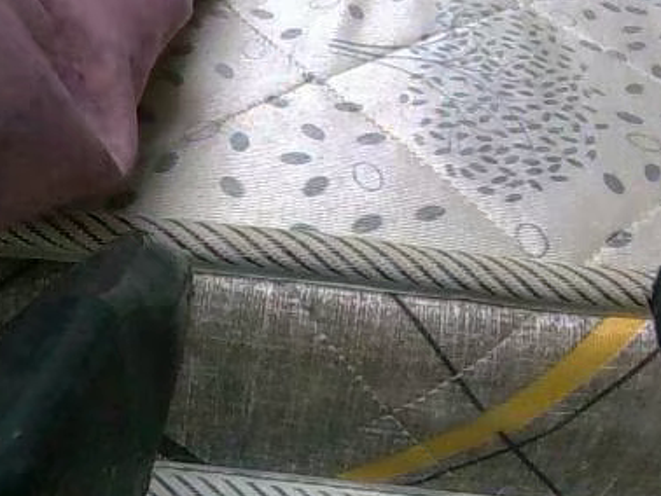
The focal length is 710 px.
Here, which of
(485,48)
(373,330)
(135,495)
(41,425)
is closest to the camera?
(41,425)

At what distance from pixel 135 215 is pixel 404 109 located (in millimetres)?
91

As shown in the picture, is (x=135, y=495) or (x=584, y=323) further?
(x=584, y=323)

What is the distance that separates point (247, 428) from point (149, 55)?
101 mm

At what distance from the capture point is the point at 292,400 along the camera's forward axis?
189mm

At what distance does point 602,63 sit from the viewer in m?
0.254

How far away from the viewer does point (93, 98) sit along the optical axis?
0.155m

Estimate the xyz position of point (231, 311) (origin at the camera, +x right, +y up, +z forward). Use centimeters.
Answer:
(-2.5, -1.6, 18.1)

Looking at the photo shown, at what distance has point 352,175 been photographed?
0.203 metres

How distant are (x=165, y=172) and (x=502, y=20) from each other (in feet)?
0.481

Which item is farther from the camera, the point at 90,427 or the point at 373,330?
the point at 373,330

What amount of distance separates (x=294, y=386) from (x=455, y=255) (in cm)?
5.4

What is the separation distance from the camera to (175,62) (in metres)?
0.227

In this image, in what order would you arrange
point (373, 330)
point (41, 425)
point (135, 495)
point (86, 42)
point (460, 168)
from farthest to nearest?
point (460, 168) → point (373, 330) → point (86, 42) → point (135, 495) → point (41, 425)

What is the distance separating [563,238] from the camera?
196 millimetres

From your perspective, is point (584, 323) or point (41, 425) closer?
point (41, 425)

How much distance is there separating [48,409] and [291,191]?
0.138 meters

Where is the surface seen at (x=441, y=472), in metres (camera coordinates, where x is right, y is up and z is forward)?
(0.031, -0.063, 0.199)

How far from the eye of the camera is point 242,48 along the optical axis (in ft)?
0.776

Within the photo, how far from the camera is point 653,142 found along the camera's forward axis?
0.227 metres

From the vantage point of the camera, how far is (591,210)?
0.203 metres

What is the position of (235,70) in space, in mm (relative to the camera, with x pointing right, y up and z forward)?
(-30, 57, 228)

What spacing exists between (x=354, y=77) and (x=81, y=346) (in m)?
0.179
